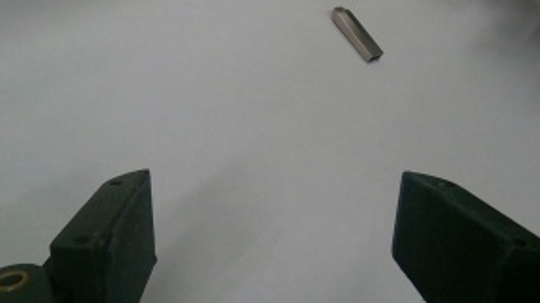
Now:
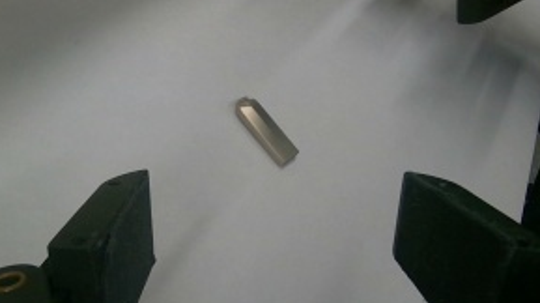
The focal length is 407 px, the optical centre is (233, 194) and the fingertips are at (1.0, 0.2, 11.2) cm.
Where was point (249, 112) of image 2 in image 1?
[344, 17]
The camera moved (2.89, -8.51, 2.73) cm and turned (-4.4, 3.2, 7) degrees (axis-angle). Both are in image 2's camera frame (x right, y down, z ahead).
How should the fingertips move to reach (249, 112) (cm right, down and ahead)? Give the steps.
Same point in image 1: (344, 17)
Lens distortion: small
Without the rotation = (344, 17) rotated by (4.4, -3.2, -7) degrees = (299, -30)
Parallax in y = -30 - 112 = -142 px
Pixels from centre = -30 - 194 = -224 px
Depth = (focal length · move down - pixels from centre · move ahead) / parallax = (407 · (-8.51) - (-224) · 2.73) / (-142) = (-3463.57 - (-611.52)) / (-142) = -2852.05 / (-142) = 20.1 cm
Right of the camera = (x - centre x) · depth / focal length = (249 - 233) · 20.1 / 407 = 0.8 cm
Down from the camera = (y - centre y) · depth / focal length = (112 - 194) · 20.1 / 407 = -4.0 cm
Offset = (right, down, depth) - fingertips = (0.8, -4.0, 20.1) - (1.0, 0.2, 11.2) = (-0.2, -4.2, 8.9) cm
Between the fingers? no
